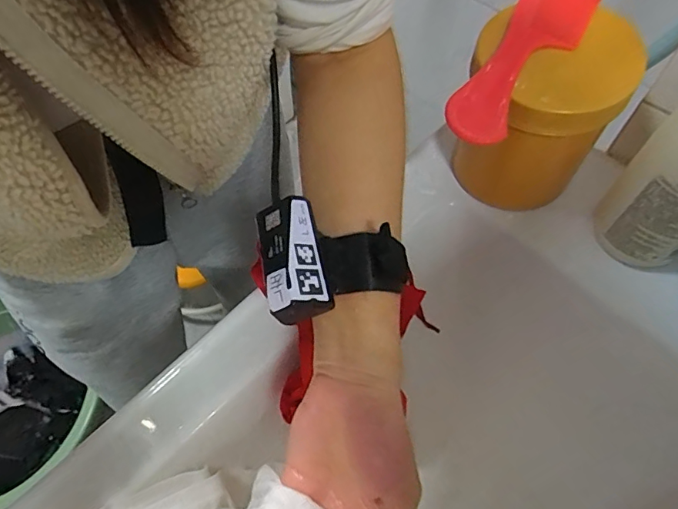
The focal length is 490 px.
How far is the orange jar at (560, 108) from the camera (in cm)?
38.8
